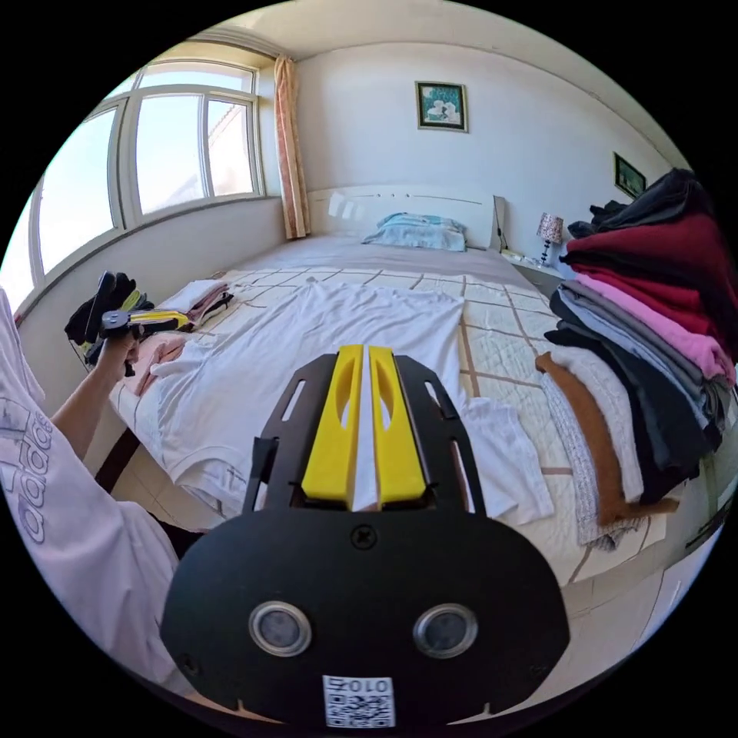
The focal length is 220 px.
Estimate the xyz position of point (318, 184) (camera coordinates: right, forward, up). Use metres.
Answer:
(-0.519, 1.672, 1.963)

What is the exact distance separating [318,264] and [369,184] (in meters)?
1.379

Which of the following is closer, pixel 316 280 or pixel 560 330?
pixel 560 330

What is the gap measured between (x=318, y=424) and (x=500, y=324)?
2.056 feet

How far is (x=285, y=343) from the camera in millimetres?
479

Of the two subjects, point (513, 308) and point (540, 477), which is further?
point (513, 308)

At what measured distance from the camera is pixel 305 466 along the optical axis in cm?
6.5

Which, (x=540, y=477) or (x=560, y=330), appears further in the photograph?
(x=560, y=330)

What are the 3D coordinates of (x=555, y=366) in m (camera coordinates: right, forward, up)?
(0.346, 0.311, 0.017)

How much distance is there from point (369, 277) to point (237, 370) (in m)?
0.632

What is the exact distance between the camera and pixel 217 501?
268 millimetres

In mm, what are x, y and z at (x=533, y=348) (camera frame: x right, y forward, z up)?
(417, 450, 68)

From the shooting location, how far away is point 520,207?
1309 mm

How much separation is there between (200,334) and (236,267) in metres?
1.001

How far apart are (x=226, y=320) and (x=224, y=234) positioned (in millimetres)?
1249

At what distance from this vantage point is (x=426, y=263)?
40.66 inches

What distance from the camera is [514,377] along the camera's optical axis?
0.383 m

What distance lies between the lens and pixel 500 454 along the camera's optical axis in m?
0.263

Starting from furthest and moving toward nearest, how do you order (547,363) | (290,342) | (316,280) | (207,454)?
(316,280)
(290,342)
(547,363)
(207,454)

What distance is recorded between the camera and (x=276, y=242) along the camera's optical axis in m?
1.718

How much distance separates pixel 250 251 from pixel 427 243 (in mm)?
1450

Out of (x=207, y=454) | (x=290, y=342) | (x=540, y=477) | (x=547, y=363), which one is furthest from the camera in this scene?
(x=290, y=342)

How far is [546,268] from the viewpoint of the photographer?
4.559ft
